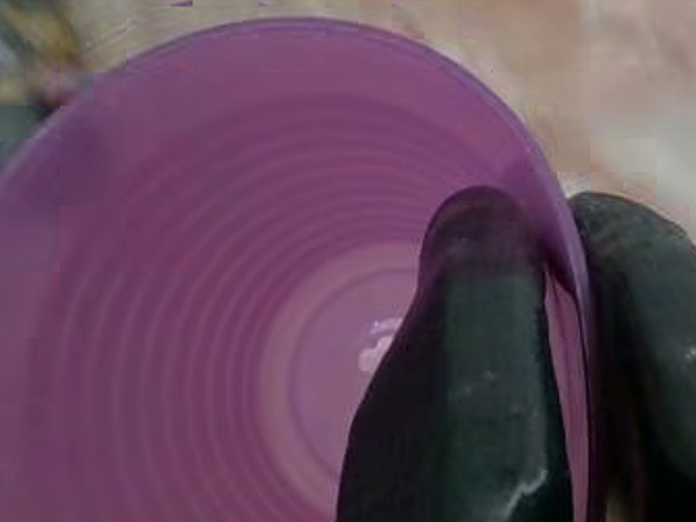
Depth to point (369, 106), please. 11.4 cm.
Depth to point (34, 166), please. 11.1 cm.
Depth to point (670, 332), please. 6.5 cm.
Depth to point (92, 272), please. 12.3 cm.
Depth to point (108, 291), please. 12.6 cm.
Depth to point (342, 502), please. 6.5 cm.
